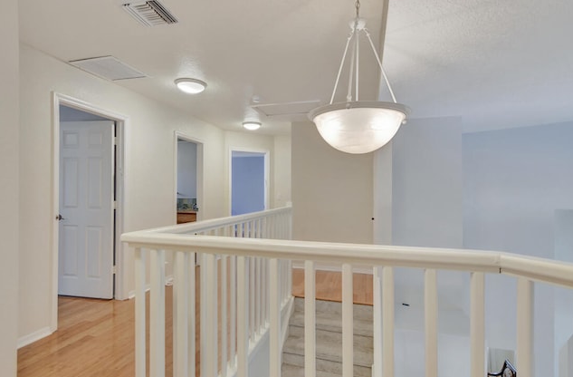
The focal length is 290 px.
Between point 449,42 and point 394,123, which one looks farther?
point 449,42

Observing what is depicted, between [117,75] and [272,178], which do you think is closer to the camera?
[117,75]

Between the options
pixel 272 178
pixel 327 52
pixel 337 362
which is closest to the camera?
pixel 327 52

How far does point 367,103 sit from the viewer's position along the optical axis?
1.17 meters

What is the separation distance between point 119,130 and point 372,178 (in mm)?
3263

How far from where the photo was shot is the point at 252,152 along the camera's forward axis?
5712 millimetres

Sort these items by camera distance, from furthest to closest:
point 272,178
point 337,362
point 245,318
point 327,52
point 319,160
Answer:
point 272,178
point 319,160
point 337,362
point 327,52
point 245,318

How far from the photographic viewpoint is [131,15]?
1839 millimetres

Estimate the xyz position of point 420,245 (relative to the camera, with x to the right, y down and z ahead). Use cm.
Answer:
(167, 71, 365)

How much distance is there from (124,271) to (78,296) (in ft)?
2.03

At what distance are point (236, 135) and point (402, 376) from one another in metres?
4.42

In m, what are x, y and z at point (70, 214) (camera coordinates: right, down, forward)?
(-2.39, 0.28, 3.24)

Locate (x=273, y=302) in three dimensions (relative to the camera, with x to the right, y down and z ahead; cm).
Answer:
(-5, 43, 110)

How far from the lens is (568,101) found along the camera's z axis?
8.92ft

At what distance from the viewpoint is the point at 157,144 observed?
3673 mm

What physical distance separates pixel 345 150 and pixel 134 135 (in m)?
2.79

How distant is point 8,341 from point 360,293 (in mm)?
3013

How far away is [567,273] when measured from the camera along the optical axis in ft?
2.21

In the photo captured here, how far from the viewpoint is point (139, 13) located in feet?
5.90

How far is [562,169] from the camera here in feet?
12.0

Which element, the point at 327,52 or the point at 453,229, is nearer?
the point at 327,52

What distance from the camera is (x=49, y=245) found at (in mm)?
2469

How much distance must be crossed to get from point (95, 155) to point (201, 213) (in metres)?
1.80
